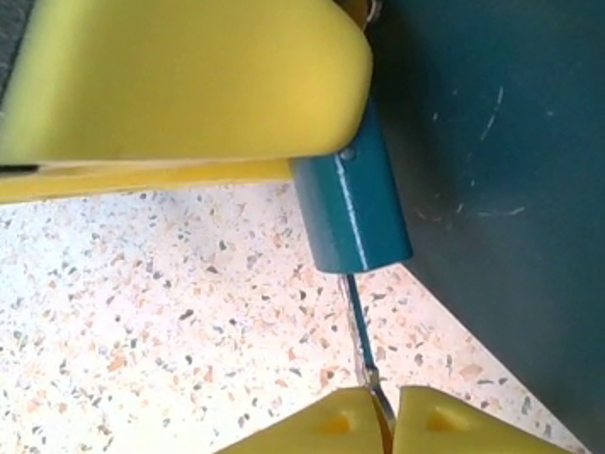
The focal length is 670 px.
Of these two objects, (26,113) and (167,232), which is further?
(167,232)

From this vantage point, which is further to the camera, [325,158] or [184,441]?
[184,441]

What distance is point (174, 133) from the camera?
6.6 centimetres

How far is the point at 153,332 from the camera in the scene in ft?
0.654

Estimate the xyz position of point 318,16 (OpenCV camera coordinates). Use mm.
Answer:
(2, -23, 72)

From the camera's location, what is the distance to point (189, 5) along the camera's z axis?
0.064 metres

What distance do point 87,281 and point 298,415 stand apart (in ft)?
0.479

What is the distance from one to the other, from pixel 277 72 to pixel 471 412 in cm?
4.8

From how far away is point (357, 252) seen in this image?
8.3 cm

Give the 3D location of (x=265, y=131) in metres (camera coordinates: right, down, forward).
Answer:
(-0.004, -0.010, 0.072)

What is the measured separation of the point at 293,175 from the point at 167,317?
123 millimetres

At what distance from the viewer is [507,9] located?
69mm

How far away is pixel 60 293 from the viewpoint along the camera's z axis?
0.218 meters

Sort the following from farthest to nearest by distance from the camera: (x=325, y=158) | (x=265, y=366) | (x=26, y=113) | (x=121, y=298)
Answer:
(x=121, y=298) > (x=265, y=366) > (x=325, y=158) > (x=26, y=113)

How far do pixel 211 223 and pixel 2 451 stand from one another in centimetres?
8.7

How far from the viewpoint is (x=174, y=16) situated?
0.063 m

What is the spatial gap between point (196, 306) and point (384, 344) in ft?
0.189

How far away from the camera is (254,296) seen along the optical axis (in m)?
0.191

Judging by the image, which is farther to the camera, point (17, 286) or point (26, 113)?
point (17, 286)

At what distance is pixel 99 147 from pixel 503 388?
0.404 ft

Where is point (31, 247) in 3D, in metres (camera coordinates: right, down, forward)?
(-0.088, 0.006, 0.229)

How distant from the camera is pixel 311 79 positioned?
0.074m

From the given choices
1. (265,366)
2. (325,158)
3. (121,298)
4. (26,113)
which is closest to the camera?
(26,113)
